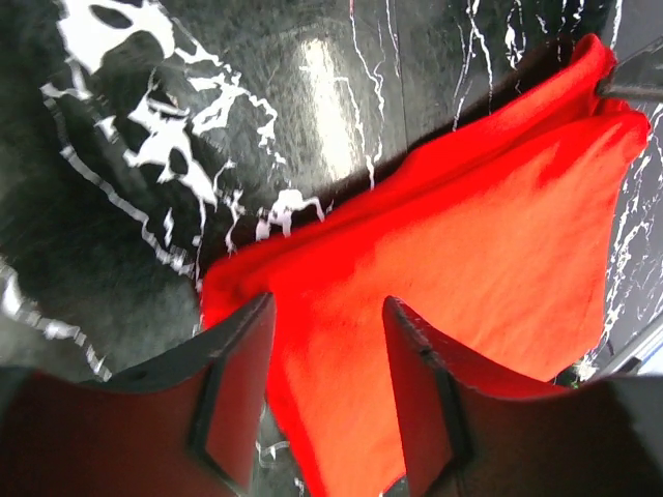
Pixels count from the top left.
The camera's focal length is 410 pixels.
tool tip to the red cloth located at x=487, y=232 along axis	6 cm
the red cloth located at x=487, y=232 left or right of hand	right
